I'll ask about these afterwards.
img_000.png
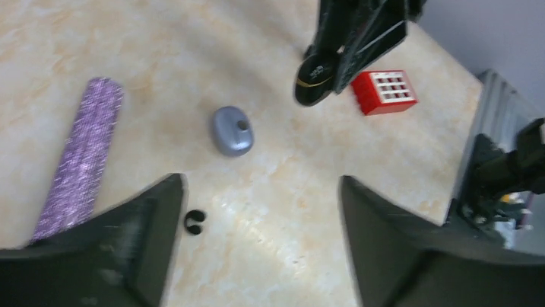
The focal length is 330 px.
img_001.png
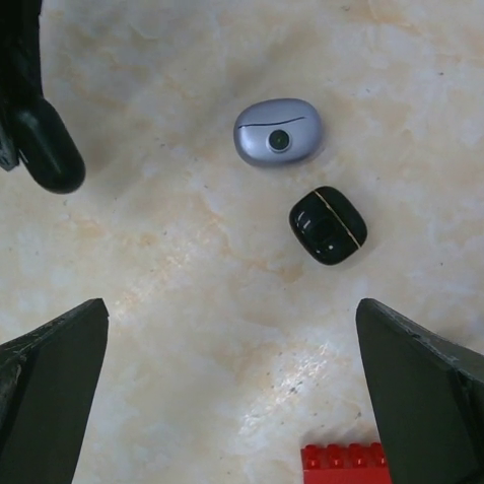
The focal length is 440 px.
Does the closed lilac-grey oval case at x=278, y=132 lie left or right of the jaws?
right
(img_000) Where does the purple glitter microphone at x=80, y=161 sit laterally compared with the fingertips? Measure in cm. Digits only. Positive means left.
16.6
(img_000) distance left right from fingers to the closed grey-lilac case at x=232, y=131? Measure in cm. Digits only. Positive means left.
3.3
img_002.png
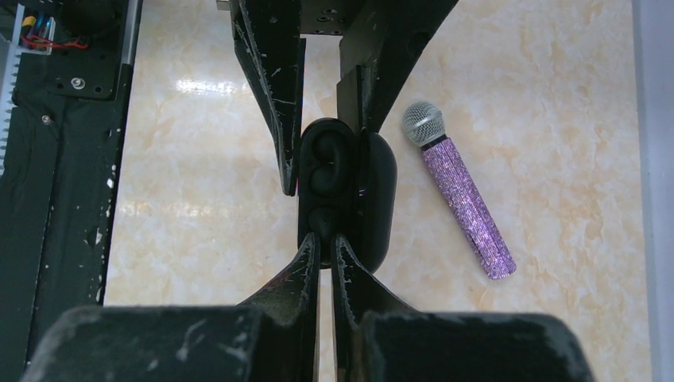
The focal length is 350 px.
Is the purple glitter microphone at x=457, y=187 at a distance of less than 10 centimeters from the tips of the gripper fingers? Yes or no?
No.
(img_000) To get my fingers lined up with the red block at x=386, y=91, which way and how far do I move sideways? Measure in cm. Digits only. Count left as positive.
-20.2
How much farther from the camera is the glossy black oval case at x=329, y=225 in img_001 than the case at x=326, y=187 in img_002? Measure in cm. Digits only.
17.0
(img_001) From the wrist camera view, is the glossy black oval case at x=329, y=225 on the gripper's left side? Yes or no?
No.
